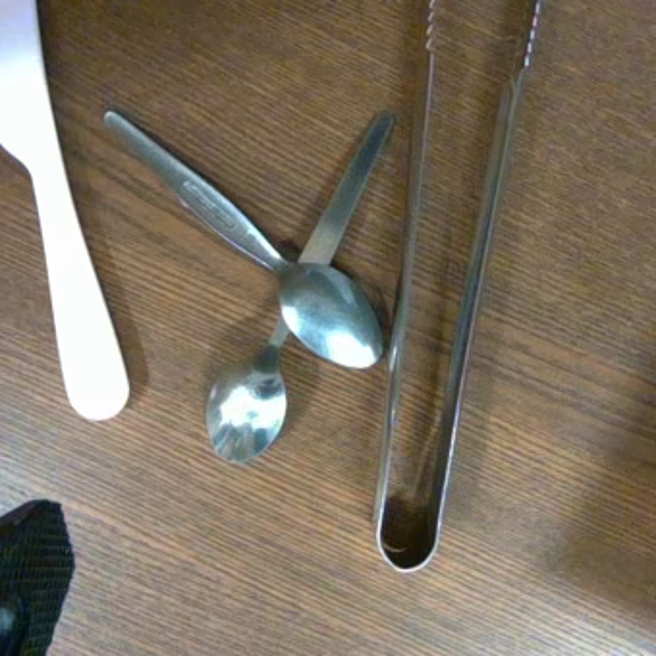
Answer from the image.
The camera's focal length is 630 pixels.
[request] Sliding the long metal handle at (217, 211) straight sideways in the image until it meets the slim metal utensil handle at (410, 556), which direction would it travel: left or right?
[reply] right
[request] If the camera wanted to lean toward the long metal handle at (217, 211), which way would it lean, right or left?
[reply] left
